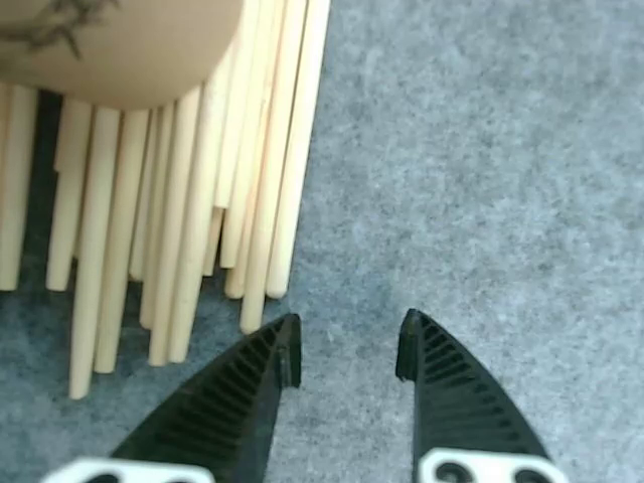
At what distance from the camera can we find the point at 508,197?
0.13 m

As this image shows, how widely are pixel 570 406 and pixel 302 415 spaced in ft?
0.26

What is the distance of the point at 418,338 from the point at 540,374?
48 millimetres

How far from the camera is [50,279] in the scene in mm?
112

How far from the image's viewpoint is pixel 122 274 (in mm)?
115

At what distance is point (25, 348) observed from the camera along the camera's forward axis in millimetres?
120

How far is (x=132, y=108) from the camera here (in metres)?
0.11

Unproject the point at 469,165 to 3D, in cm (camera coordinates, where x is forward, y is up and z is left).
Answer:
(12.6, 2.1, -3.7)

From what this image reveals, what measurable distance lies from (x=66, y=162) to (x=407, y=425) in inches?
4.42

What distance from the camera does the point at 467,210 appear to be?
0.415 feet

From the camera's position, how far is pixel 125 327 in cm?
12.2

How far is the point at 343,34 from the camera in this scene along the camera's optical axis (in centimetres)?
12.1

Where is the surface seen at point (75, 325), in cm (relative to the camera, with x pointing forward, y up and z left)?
(11.4, -2.1, 6.4)

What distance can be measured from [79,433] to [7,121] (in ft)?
0.27

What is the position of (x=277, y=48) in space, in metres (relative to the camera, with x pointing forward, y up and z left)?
(0.114, 0.048, 0.014)

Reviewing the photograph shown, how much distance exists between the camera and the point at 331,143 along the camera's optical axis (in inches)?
4.83

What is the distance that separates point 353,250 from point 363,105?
0.04 metres

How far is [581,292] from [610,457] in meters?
0.05
